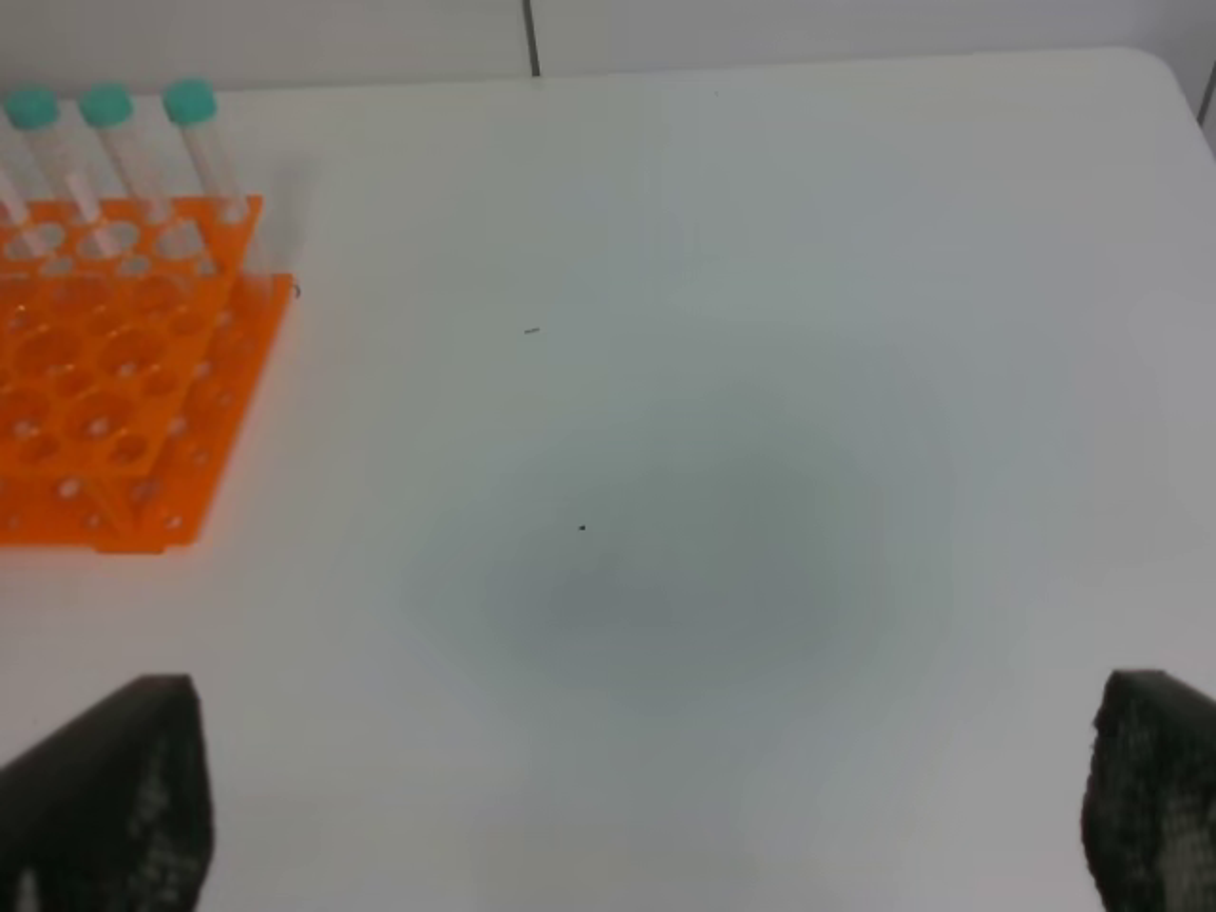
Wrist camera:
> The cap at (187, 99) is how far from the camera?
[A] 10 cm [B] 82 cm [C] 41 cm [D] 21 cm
C
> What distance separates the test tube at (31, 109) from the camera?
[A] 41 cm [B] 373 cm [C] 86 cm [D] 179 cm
A
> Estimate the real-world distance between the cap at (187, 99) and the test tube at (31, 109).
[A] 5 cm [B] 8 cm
A
